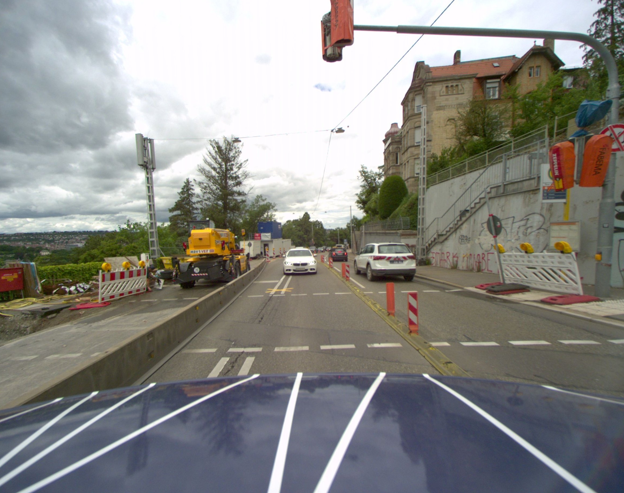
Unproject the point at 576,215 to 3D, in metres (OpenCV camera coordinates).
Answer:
(7.62, -0.90, 7.51)

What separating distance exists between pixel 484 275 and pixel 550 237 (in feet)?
11.0

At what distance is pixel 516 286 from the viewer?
730cm

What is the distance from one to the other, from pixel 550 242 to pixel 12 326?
50.6ft

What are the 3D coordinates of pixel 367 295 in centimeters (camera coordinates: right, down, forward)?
(183, 164, 832)

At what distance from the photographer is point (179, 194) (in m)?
33.9

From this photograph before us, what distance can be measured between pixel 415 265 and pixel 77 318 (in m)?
10.5

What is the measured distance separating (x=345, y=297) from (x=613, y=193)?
741 cm

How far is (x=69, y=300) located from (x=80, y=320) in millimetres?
2711

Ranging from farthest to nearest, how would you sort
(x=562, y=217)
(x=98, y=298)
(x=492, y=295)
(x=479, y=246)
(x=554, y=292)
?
(x=479, y=246), (x=98, y=298), (x=562, y=217), (x=492, y=295), (x=554, y=292)

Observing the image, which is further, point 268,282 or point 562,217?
point 268,282

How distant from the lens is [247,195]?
34.6 meters

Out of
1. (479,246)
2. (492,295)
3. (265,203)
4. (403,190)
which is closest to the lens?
(492,295)

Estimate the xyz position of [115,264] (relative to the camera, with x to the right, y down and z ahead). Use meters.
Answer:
(-10.14, 0.91, 12.11)

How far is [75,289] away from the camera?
855 cm

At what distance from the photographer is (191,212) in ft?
114

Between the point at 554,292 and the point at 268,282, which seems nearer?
the point at 554,292

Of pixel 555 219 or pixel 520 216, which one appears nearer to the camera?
pixel 555 219

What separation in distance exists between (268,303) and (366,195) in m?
51.8

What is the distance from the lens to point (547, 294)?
254 inches

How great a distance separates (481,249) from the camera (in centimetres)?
1101

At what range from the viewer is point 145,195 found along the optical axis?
15629 millimetres

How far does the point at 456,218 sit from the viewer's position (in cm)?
1515
